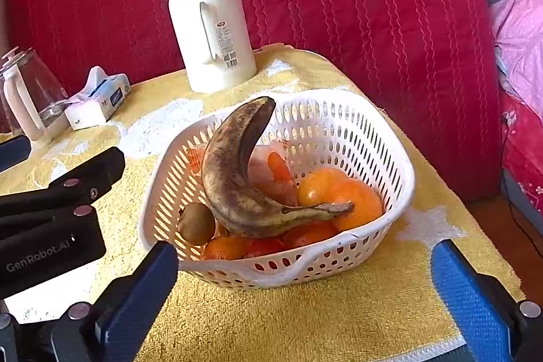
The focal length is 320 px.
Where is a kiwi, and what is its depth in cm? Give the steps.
Pixel: (197, 222)
Opposite edges: (196, 202), (196, 246)
Span in pixels = 246 - 202 = 44 px
True span: about 2.9 cm
Distance from the camera = focal length * true span / span in pixels = 320 * 2.9 / 44 = 21.1 cm
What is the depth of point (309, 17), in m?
0.88
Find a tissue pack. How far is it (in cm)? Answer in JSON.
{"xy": [99, 99], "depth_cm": 47.4}
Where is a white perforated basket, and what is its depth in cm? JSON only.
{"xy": [367, 148], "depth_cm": 23.8}
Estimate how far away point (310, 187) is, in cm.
22.8
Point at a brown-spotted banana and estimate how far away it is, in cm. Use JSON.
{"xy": [233, 179], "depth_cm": 19.2}
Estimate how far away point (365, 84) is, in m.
0.94
